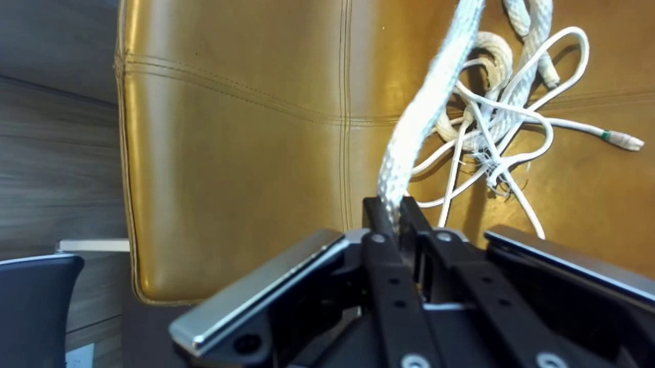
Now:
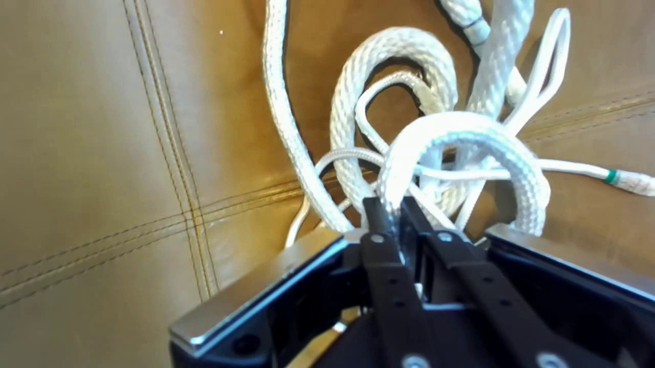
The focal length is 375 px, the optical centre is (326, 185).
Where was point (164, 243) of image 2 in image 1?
[328, 128]
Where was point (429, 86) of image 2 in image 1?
[495, 66]
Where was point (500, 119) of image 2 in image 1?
[538, 93]
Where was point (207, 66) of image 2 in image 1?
[372, 44]
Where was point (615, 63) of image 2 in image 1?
[620, 67]
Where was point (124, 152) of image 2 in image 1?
[323, 77]
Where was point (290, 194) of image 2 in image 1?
hidden
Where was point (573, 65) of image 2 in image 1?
[591, 65]
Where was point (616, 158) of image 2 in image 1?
[612, 125]
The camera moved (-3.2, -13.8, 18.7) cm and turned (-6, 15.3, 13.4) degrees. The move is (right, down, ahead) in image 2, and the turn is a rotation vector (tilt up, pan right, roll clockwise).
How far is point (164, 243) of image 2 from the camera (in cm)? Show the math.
Same point in image 1: (328, 128)
Lens distortion: small
Corrected for the turn = (328, 128) rotated by (6, -15.3, -13.4) degrees = (206, 97)
Disparity in y = 97 - 243 = -146 px
Pixels from centre = 97 - 185 = -88 px
Depth = (focal length * move down - pixels from centre * move ahead) / disparity = (375 * (-13.8) - (-88) * 18.7) / (-146) = (-5175 - (-1645.6)) / (-146) = -3529.4 / (-146) = 24.2 cm
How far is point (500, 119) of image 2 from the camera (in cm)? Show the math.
Same point in image 1: (538, 93)
Lens distortion: small
Corrected for the turn = (538, 93) rotated by (6, -15.3, -13.4) degrees = (398, 28)
Disparity in x = 398 - 500 = -102 px
Pixels from centre = 398 - 326 = 72 px
Depth = (focal length * move right - pixels from centre * move ahead) / disparity = (375 * (-3.2) - 72 * 18.7) / (-102) = (-1200 - 1346.4) / (-102) = -2546.4 / (-102) = 25.0 cm
